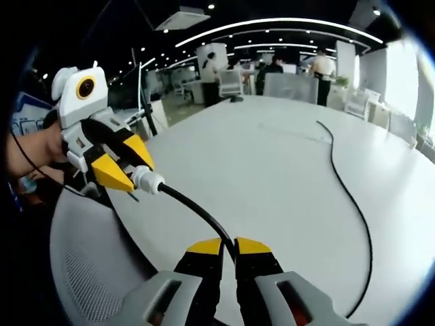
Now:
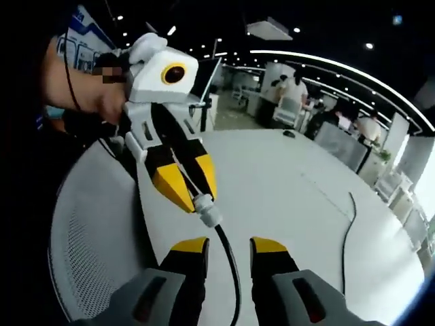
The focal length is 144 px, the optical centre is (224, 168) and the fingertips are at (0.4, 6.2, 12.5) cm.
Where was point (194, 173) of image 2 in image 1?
[125, 154]
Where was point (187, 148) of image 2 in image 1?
[116, 138]
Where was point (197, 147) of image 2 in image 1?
[124, 133]
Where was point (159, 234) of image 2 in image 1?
[152, 244]
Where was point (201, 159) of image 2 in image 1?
[129, 141]
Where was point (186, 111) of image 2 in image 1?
[110, 113]
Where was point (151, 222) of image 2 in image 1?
[141, 237]
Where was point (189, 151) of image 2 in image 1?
[118, 139]
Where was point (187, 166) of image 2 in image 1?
[118, 152]
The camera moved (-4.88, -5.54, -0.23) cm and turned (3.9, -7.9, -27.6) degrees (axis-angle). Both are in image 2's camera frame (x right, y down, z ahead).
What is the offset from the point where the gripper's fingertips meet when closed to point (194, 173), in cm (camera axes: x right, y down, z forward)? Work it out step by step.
Match in image 1: (125, 154)
Lens distortion: too large to triangulate
Depth ≈ 14.7 cm
Right of the camera = (x − centre x) × depth / focal length = (194 − 224) × 14.7 / 144 = -3.1 cm
Down from the camera = (y − centre y) × depth / focal length = (173 − 168) × 14.7 / 144 = 0.5 cm
Offset = (right, down, depth) − fingertips = (-3.1, 0.5, 14.7) − (0.4, 6.2, 12.5) = (-3.5, -5.7, 2.2) cm
Between the fingers? no
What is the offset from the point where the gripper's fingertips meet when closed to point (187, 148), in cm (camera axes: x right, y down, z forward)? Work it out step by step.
Match in image 1: (116, 138)
Lens distortion: too large to triangulate
Depth ≈ 14.6 cm
Right of the camera ≈ -3.8 cm
Down from the camera ≈ -2.2 cm
Offset = (right, down, depth) − fingertips = (-3.8, -2.2, 14.6) − (0.4, 6.2, 12.5) = (-4.2, -8.4, 2.1) cm
Between the fingers? no
